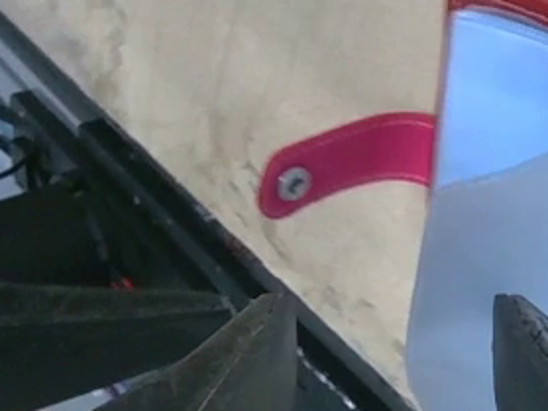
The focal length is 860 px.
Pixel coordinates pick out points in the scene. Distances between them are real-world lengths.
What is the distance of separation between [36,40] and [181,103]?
154mm

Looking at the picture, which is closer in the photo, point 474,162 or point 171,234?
point 474,162

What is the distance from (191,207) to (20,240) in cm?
8.0

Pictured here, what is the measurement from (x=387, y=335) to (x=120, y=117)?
185mm

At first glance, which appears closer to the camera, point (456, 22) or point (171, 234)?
point (456, 22)

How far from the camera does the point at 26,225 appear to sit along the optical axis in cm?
40.7

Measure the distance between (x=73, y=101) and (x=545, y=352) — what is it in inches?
15.20

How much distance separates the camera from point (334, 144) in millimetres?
221

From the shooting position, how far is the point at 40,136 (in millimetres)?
469

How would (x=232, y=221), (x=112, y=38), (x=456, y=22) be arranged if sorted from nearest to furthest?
1. (x=456, y=22)
2. (x=232, y=221)
3. (x=112, y=38)

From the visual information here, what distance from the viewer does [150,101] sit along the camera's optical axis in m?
0.371

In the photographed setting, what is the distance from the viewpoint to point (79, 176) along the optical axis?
0.432 m

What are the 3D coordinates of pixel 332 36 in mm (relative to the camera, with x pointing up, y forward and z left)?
(50, 251, -18)

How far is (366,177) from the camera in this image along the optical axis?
231 mm

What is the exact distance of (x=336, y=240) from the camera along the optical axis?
28.4 centimetres

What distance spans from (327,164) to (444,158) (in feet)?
0.104

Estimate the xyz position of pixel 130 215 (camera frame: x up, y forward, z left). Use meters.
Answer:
(-0.004, 0.404, 0.064)

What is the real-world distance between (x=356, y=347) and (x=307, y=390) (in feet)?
0.144

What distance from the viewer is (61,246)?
16.16 inches

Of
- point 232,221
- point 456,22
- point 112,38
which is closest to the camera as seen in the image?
point 456,22

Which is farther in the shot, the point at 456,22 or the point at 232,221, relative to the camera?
the point at 232,221

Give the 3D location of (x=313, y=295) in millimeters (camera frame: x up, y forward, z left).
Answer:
(-32, 310, -15)

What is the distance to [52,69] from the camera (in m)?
0.473
